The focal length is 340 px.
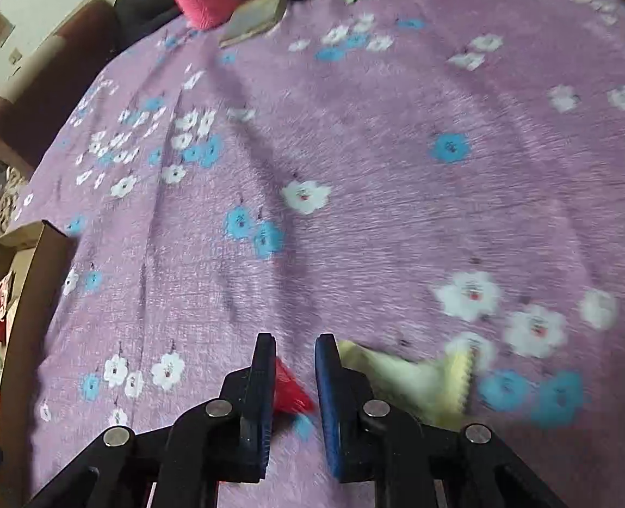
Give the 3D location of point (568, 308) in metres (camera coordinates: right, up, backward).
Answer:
(0.112, -0.023, -0.113)

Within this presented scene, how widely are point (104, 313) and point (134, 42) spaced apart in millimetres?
1574

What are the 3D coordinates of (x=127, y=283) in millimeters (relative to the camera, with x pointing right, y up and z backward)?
(-131, -21, -211)

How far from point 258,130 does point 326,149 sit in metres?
0.057

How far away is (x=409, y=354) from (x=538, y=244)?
79 millimetres

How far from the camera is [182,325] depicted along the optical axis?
181mm

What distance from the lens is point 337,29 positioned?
0.260 m

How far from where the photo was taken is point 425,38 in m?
0.214

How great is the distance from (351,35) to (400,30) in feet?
0.145

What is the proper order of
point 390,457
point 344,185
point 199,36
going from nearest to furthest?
point 390,457
point 344,185
point 199,36

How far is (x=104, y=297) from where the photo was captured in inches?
8.47

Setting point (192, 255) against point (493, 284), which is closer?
point (493, 284)

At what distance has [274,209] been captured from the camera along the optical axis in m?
0.187

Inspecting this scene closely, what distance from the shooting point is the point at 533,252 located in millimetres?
129

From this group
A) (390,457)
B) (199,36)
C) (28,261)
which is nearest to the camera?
(390,457)

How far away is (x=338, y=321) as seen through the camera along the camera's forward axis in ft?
0.492

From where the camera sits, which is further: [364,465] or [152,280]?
[152,280]

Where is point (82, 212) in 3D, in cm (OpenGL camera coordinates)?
(-23.7, 4.4, -28.5)

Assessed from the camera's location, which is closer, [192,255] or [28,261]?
[192,255]

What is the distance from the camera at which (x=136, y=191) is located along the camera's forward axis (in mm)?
250

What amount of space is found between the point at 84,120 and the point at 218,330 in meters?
0.470

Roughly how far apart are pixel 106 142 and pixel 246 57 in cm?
19.6

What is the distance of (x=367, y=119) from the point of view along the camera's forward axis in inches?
7.68
